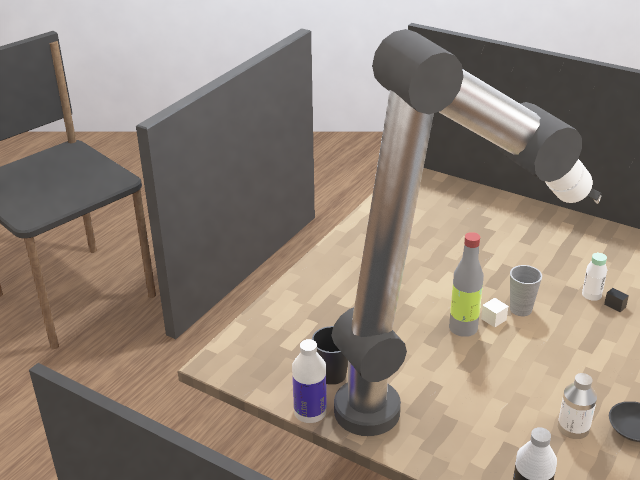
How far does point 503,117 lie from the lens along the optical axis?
1.36 metres

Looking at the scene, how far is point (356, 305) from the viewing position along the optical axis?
1526 mm

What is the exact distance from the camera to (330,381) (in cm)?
173.7

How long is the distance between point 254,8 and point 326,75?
1.409ft

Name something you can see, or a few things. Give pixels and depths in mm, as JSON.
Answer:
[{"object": "bottle", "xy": [577, 407], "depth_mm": 1576}]

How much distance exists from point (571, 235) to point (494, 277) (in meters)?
0.27

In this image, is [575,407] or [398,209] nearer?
[398,209]

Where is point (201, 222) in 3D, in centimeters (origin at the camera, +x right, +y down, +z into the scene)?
(-37.6, -5.6, 283.5)

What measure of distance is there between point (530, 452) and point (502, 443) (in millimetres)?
216

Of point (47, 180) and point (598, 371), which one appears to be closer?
point (598, 371)

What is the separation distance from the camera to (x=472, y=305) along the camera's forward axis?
1810 mm

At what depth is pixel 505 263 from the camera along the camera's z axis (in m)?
2.06

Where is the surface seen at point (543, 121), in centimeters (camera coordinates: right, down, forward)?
(34.9, -18.5, 139.6)

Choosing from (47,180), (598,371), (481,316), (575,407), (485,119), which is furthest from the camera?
(47,180)

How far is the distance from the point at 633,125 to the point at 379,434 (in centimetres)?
96.8

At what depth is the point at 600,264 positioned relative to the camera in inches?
74.83

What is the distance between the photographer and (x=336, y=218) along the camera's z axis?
3495 millimetres

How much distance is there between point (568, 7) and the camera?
3.74 meters
